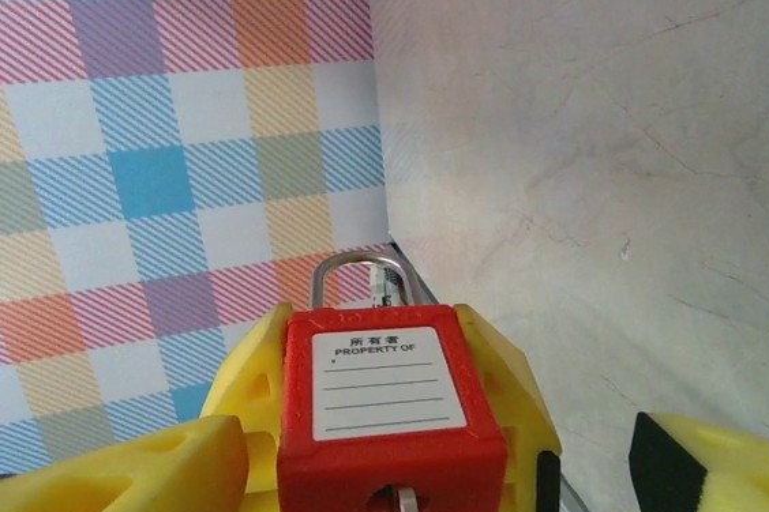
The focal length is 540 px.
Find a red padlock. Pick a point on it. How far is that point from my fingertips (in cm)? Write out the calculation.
Where the fingertips would meet: pixel (438, 442), depth ≈ 9.3 cm
Red padlock: pixel (386, 414), depth ≈ 9.3 cm
Forward = object depth - fingertip depth = 9.3 - 9.3 = 0.0 cm
Right of the fingertips ≈ -0.9 cm
Down from the fingertips ≈ -0.5 cm
Total distance = √(forward² + right² + down²) = √(0.0² + (-0.9)² + (-0.5)²) = 1.0 cm
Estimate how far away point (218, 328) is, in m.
0.769
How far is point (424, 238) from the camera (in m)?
0.566
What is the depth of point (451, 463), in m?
0.088
